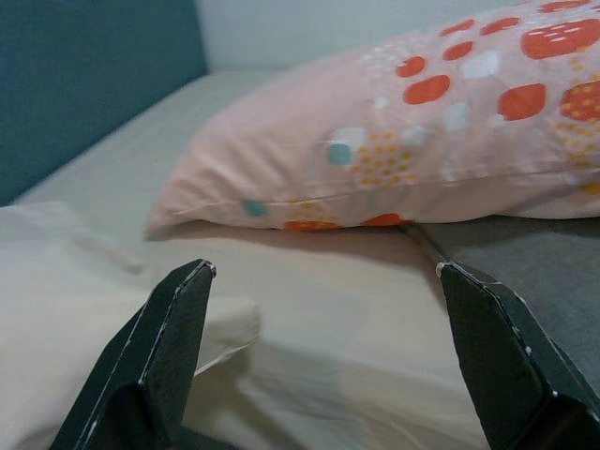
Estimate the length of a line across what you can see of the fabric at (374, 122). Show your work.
Actual size ≈ 16.8 cm
Edges: (371, 48), (379, 224)
Apparent size = √((379 − 371)² + (224 − 48)²) = 176 px
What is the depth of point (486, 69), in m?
0.276
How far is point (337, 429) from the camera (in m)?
0.344
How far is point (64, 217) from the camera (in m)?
0.464
